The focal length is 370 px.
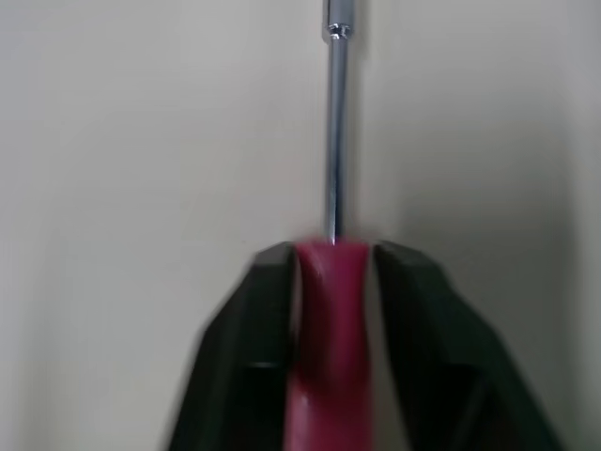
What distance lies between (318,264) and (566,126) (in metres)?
0.092

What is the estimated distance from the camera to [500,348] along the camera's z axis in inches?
2.45

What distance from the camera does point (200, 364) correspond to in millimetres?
63

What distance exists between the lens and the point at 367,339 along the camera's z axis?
9.1cm

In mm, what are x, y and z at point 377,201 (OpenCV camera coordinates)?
(22, -6, 109)

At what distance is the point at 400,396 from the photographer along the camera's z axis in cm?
7.5

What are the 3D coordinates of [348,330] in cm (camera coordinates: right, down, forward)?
(1.1, 2.5, 8.8)

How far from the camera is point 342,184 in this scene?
10.5cm

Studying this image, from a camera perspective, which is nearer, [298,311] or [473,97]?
[298,311]

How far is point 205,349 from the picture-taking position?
0.065 meters

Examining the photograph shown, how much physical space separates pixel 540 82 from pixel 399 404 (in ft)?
0.352

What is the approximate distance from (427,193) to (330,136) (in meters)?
0.034

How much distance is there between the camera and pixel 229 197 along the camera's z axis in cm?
10.8

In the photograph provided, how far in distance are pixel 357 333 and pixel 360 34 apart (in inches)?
3.51

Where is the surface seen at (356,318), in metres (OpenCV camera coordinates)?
(0.013, 0.023, 0.089)

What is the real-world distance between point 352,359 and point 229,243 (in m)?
0.045

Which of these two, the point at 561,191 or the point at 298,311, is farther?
the point at 561,191

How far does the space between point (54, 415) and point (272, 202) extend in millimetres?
84

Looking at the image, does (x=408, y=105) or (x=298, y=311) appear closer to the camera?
(x=298, y=311)

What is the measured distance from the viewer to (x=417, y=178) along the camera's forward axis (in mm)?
111

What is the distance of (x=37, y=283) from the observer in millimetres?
105
